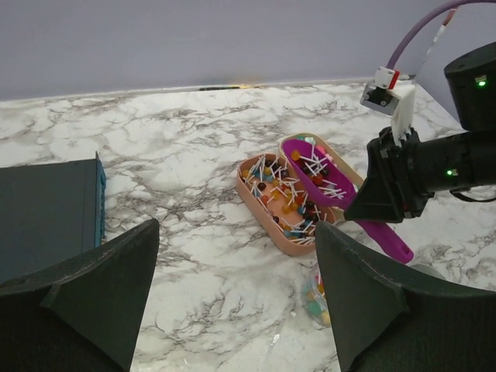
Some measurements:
<question>Under 10 centimetres from my fingertips to the purple scoop? Write 1 for yes and 0 for no.</question>
<answer>0</answer>
<question>Am I to the right of the tan tray near (291, 248), meaning I should slide left? Write 1 for yes and 0 for no.</question>
<answer>0</answer>
